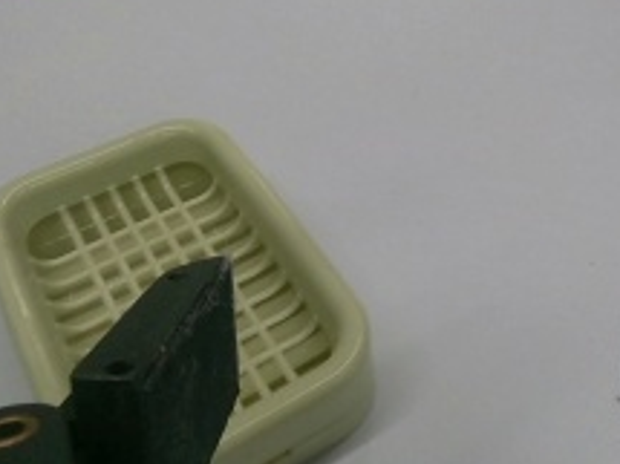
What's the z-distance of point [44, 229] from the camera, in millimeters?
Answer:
218
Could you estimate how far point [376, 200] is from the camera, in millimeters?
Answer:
243
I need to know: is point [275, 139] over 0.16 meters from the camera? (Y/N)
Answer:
Y
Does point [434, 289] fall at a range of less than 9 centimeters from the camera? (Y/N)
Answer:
N
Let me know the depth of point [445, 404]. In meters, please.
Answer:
0.186
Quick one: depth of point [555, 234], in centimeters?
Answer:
22.6
